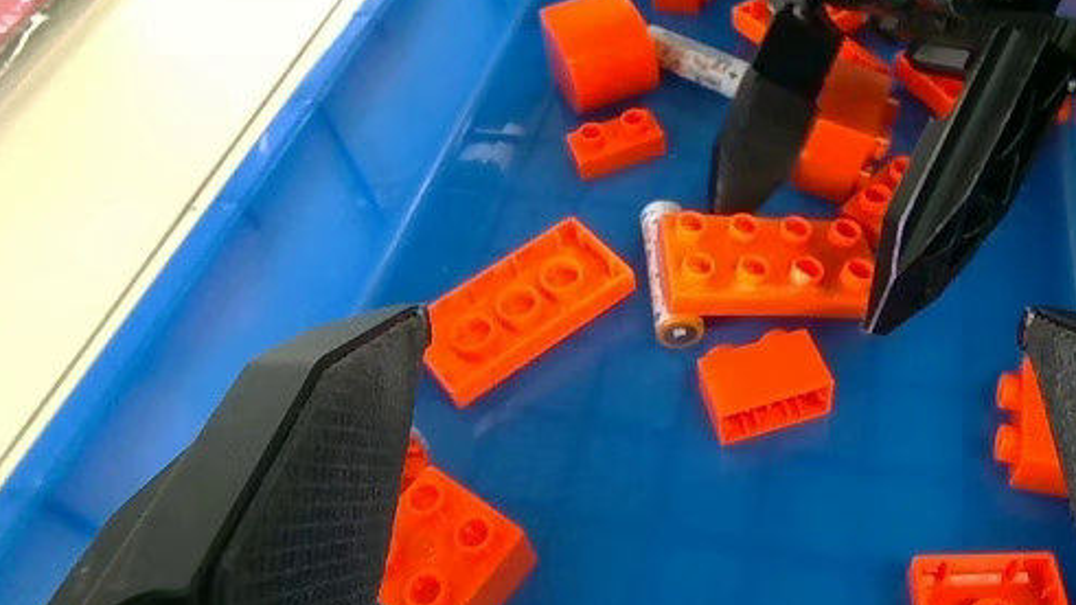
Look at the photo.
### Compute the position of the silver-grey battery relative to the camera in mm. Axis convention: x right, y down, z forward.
(8, 15, 232)

